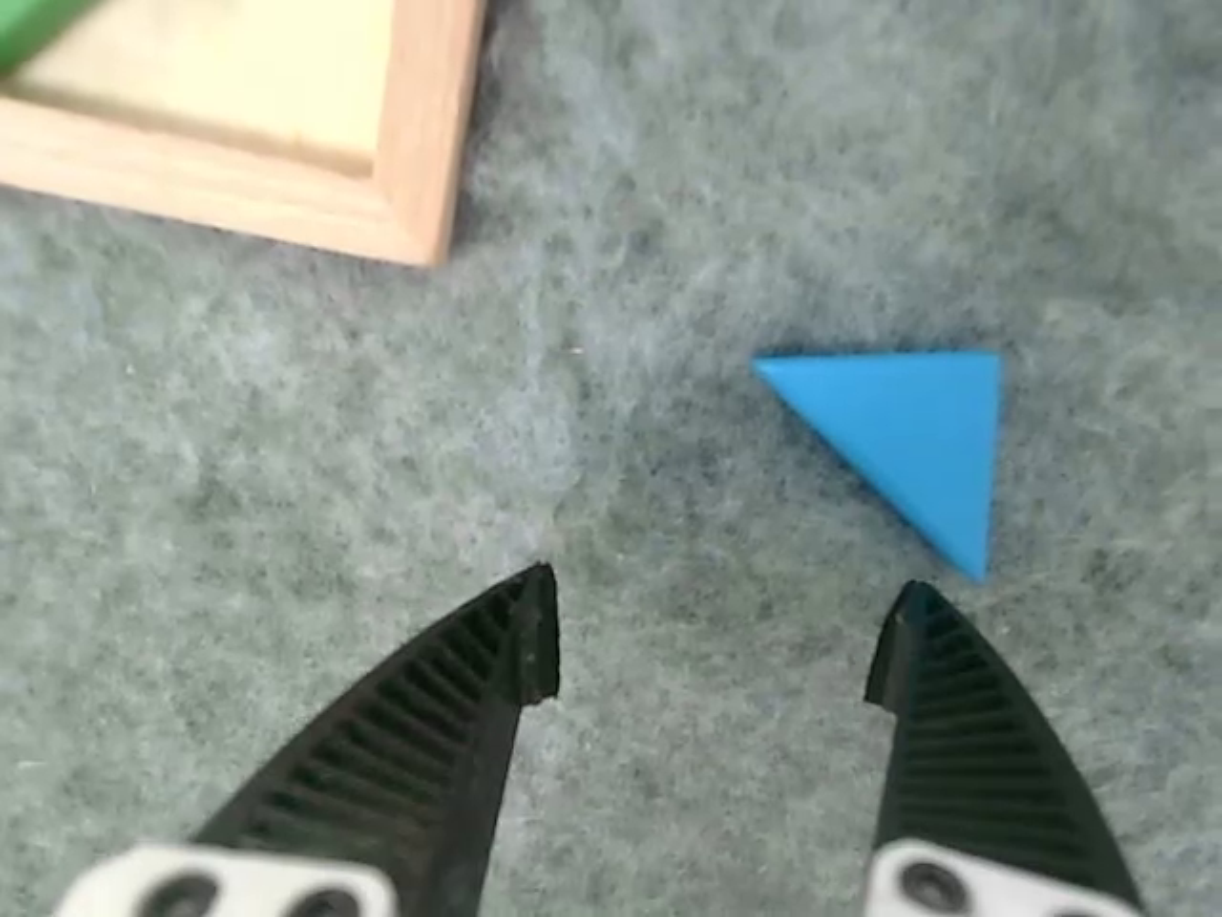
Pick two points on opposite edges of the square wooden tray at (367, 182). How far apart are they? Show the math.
Real size: about 5.7 cm
Opposite edges: (29, 66), (462, 134)
Size in pixels = sqrt((462 - 29)^2 + (134 - 66)^2) = 438 px
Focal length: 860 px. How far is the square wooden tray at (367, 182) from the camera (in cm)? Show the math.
Distance from the camera = focal length * real size / size in pixels = 860 * 5.7 / 438 = 11.2 cm
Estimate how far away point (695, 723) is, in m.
0.144
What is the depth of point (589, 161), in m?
0.119
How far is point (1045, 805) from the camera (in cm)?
8.4
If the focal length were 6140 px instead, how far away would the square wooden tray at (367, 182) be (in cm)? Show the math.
Distance from the camera = focal length * real size / size in pixels = 6140 * 5.7 / 438 = 79.9 cm
